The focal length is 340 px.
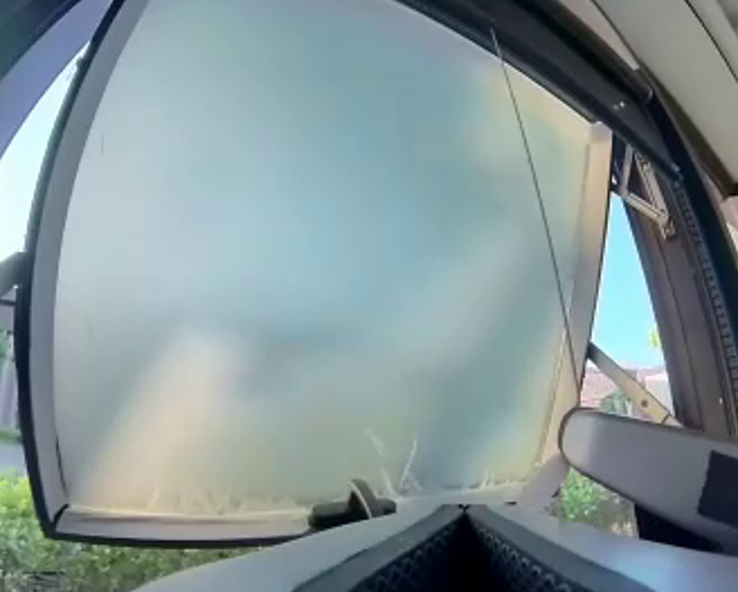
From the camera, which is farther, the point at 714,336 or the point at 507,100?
the point at 507,100

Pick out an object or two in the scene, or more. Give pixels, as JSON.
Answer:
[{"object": "cord", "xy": [543, 219]}]

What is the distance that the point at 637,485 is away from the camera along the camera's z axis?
7.7 centimetres

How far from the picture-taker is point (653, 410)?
0.376 metres

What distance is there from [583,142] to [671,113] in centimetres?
19.3

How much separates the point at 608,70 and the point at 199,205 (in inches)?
26.22

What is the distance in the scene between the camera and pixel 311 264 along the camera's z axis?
1.414 feet

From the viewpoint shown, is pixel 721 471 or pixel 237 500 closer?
pixel 721 471

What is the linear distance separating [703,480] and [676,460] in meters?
0.011

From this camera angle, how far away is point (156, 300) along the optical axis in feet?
1.225

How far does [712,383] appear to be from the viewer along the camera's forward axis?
0.994 feet

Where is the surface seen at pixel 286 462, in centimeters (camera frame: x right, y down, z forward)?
(-11.2, 20.8, 41.1)

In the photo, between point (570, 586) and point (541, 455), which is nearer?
point (570, 586)

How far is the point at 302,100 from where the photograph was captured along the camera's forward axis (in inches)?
16.59

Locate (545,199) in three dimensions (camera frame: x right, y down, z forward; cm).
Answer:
(30.4, -18.1, 54.4)

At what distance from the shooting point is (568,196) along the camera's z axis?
1.840ft

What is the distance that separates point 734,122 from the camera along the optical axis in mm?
981

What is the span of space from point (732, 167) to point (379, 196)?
2201 mm
